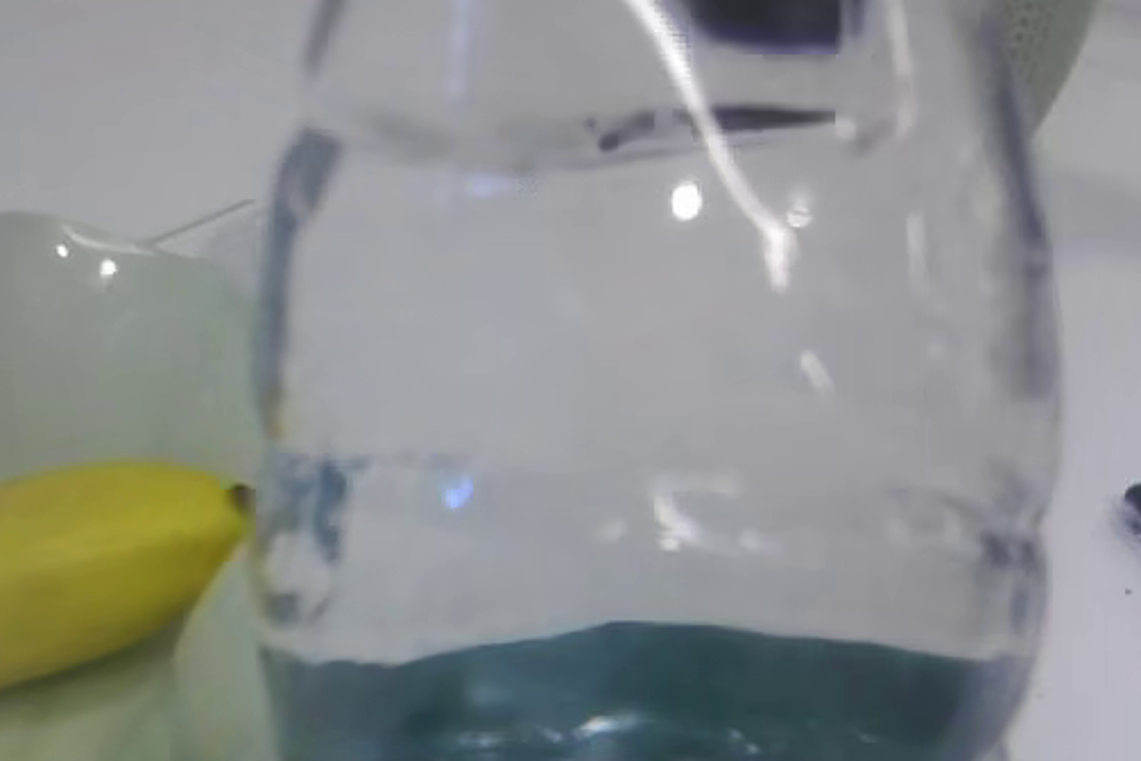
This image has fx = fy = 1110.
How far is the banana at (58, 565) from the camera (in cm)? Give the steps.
Real size ≈ 3.5 cm
Endpoints: (39, 474), (79, 662)
Apparent size = sqrt((79 - 39)^2 + (662 - 474)^2) = 192 px
Distance from the camera = focal length * real size / apparent size = 1110 * 3.5 / 192 = 20.2 cm
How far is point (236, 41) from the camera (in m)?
0.552
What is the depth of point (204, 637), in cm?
19.9
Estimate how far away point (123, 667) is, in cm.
21.5
